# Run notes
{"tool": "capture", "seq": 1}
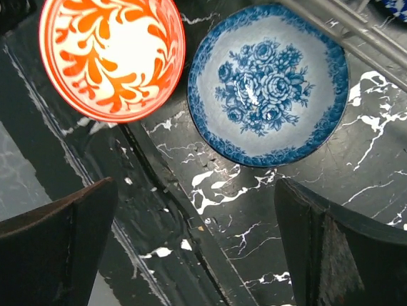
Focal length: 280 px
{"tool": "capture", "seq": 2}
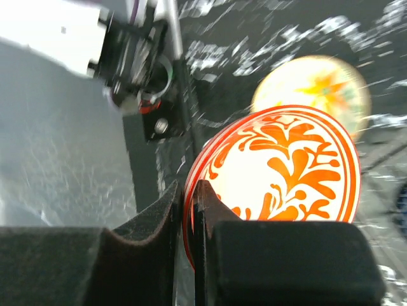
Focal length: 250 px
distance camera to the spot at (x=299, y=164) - 15.6 cm
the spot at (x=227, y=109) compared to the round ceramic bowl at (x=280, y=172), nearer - the round ceramic bowl at (x=280, y=172)
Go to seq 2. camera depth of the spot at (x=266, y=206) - 15.4 cm
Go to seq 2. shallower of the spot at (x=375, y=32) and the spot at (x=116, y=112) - the spot at (x=375, y=32)
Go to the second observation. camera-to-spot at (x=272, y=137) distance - 15.2 cm
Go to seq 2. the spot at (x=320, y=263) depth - 3.1 cm
